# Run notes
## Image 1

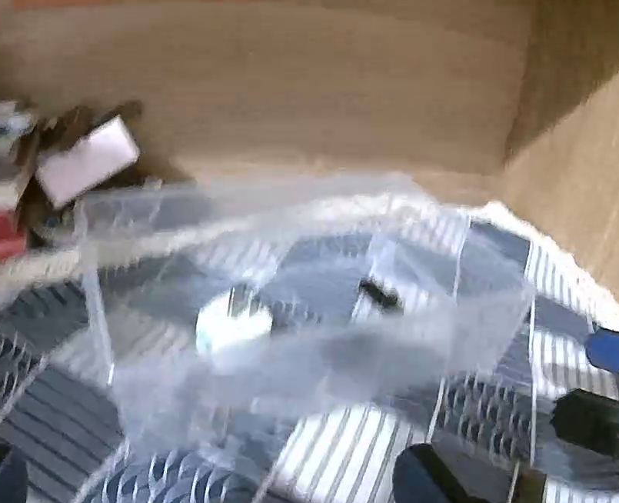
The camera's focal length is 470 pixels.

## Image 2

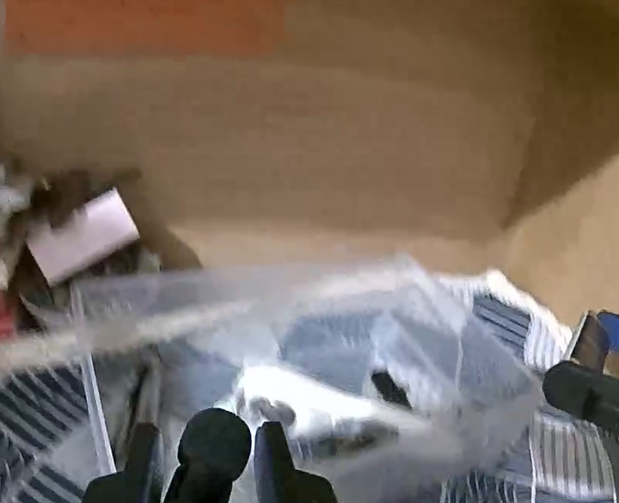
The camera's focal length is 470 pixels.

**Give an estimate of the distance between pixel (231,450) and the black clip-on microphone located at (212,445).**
0.005 meters or so.

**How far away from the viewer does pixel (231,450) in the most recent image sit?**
Close to 0.111 meters.

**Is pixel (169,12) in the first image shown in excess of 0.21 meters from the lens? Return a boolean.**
True

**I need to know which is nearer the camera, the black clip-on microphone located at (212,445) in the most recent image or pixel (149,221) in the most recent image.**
Going with the black clip-on microphone located at (212,445) in the most recent image.

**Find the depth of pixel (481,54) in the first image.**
0.457 meters, roughly.

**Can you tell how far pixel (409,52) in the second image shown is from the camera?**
Around 0.388 meters.

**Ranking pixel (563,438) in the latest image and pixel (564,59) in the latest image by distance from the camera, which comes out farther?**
Pixel (564,59) in the latest image is further away.

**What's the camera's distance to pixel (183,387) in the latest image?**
Maybe 0.292 meters.

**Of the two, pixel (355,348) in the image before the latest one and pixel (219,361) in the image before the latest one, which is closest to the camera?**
Pixel (219,361) in the image before the latest one sits closer.

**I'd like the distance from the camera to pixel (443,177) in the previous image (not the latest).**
Estimated at 0.526 meters.

